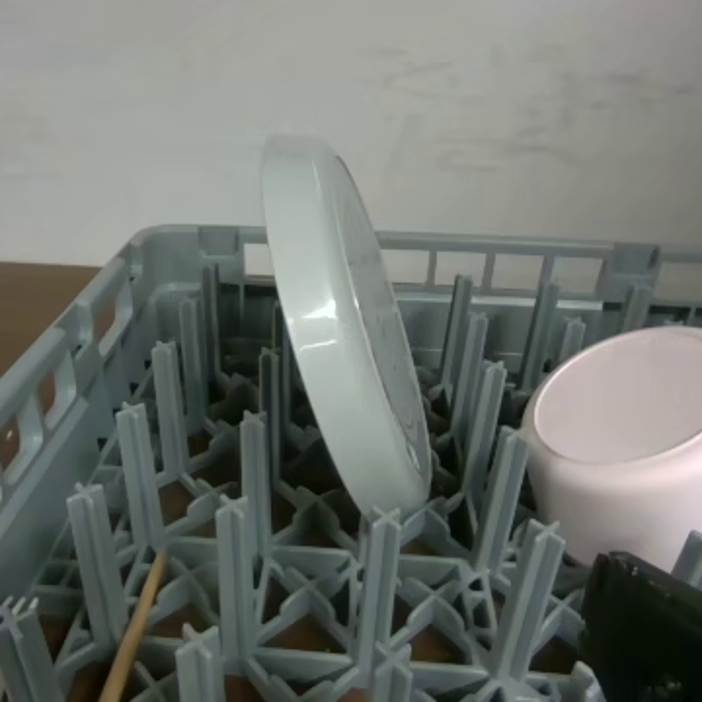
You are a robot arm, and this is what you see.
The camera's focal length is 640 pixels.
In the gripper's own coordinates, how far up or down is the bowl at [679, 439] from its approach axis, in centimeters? down 4.8 centimeters
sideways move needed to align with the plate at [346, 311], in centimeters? right 1.5 centimeters
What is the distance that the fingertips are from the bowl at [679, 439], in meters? 0.184 meters
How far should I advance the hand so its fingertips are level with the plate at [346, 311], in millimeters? 101 millimeters
